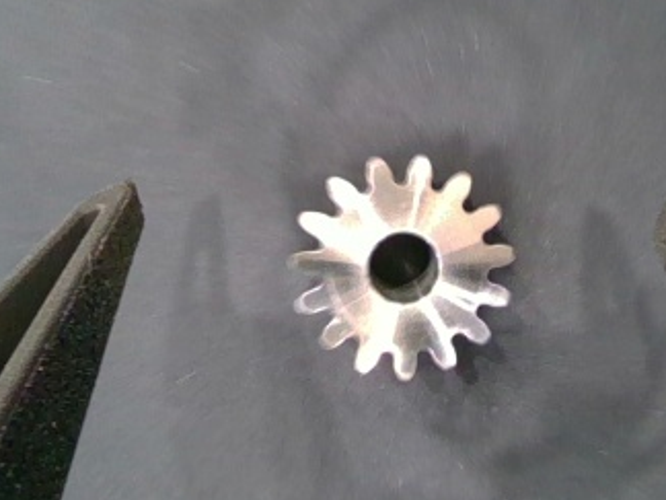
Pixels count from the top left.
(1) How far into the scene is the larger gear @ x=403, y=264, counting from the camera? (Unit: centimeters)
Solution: 16.0 cm
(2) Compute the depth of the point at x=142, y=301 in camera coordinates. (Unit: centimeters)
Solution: 18.5 cm
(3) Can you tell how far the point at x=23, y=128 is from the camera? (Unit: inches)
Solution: 7.1 in
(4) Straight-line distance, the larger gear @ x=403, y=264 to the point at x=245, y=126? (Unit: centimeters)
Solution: 5.7 cm
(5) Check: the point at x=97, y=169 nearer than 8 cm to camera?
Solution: nope
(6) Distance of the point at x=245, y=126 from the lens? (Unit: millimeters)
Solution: 178 mm
